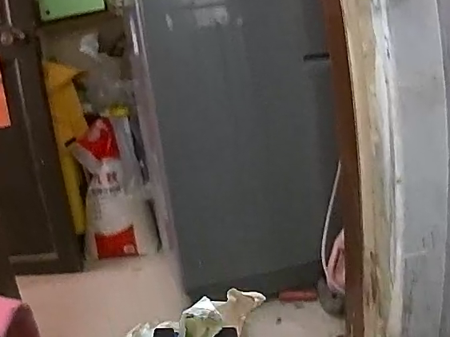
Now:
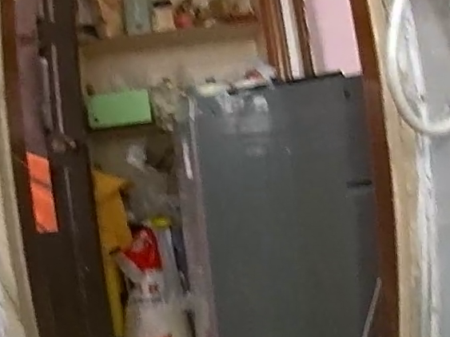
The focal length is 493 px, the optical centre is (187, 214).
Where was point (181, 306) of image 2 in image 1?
[142, 195]
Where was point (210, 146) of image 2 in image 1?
[155, 19]
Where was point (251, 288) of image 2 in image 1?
[205, 167]
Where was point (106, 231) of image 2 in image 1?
[60, 123]
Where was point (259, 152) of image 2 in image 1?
[208, 25]
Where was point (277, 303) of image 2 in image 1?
[234, 182]
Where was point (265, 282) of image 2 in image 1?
[220, 160]
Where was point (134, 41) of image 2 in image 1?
out of view
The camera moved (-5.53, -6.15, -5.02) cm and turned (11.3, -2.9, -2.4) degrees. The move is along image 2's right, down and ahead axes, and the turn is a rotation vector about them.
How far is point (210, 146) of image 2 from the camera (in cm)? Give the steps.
Match in image 1: (155, 19)
Lens distortion: too large to triangulate
Depth ≈ 112.2 cm
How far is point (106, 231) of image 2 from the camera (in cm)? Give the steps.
Match in image 1: (60, 123)
Lens distortion: too large to triangulate
Depth ≈ 170.7 cm
